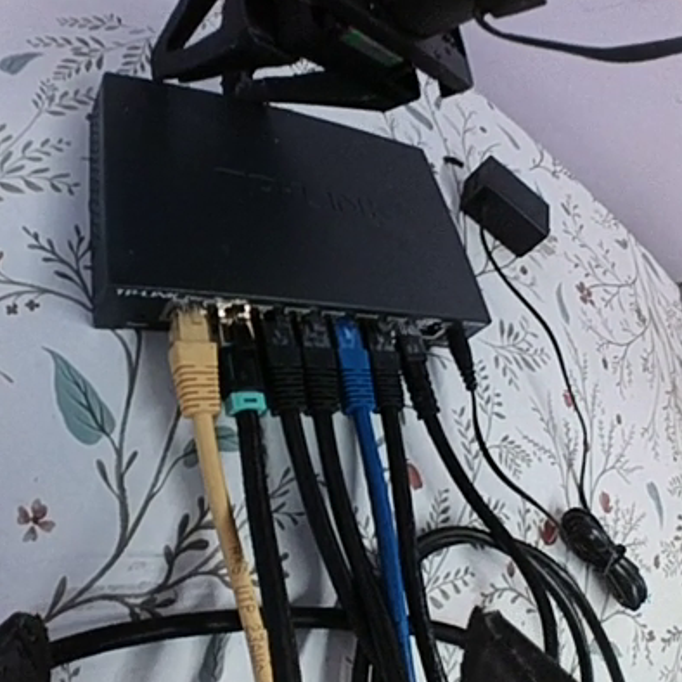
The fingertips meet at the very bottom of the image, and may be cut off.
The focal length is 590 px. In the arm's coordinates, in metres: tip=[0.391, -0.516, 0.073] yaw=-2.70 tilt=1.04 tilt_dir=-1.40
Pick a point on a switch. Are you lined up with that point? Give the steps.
Switch: at (276, 203)
Going straight down, the gripper lands at: (154, 651)
Offset right in the image ≈ 0.025 m
Offset up in the image ≈ 0.149 m
Image right, in the arm's axes = (cos(yaw), sin(yaw)) = (cos(-2.70), sin(-2.70)) = (-0.904, -0.427)
Image up, in the arm's axes = (-sin(yaw), cos(yaw)) = (0.427, -0.904)
Move = offset right · image right + offset up · image up = 0.025 · (-0.904, -0.427) + 0.149 · (0.427, -0.904) = (0.041, -0.145) m
New position = tip + move = (0.391, -0.516) + (0.041, -0.145) = (0.432, -0.661) m
Distance to move = √(0.041² + (-0.145)²) = 0.151 m
Lined up (within 0.02 m)? 0.151 ≥ 0.02, so no
